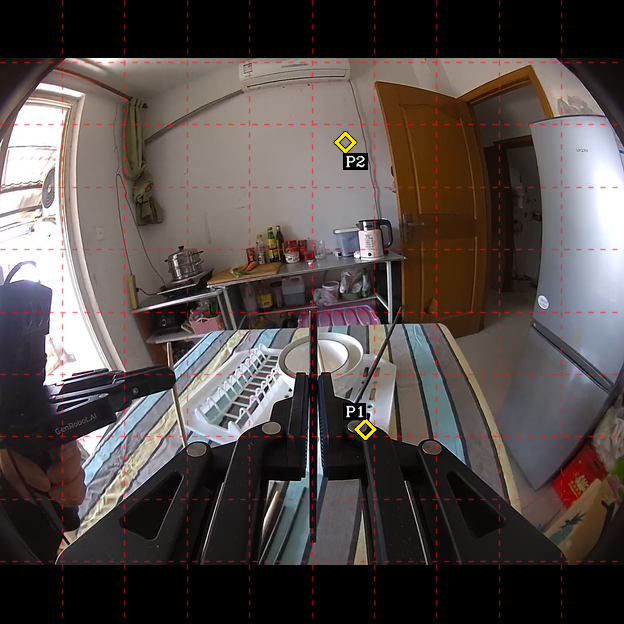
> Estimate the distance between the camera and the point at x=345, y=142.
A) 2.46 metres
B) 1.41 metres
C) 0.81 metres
B) 1.41 metres
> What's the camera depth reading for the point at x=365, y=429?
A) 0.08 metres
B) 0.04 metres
A) 0.08 metres
